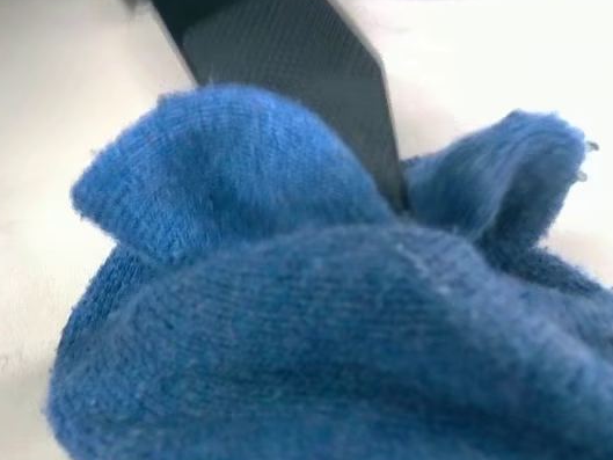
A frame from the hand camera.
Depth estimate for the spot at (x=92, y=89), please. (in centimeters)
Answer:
Around 14.9 centimeters.
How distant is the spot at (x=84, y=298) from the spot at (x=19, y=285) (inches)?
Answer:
Around 2.5 inches.
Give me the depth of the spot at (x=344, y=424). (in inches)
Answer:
Around 2.2 inches.
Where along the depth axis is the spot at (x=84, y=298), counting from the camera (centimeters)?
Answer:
Around 6.9 centimeters.
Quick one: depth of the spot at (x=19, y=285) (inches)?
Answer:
Around 4.6 inches.
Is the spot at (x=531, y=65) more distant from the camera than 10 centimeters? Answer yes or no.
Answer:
Yes.
